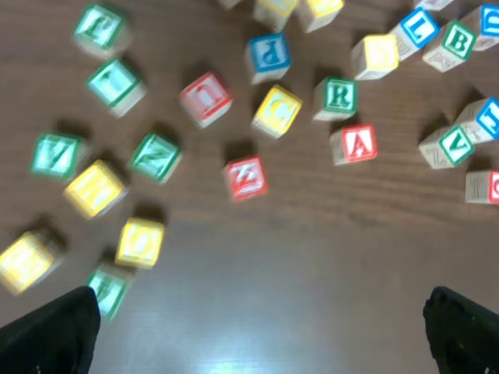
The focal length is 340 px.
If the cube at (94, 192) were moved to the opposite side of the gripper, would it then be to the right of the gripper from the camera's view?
yes
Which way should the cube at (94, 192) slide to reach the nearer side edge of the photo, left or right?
left
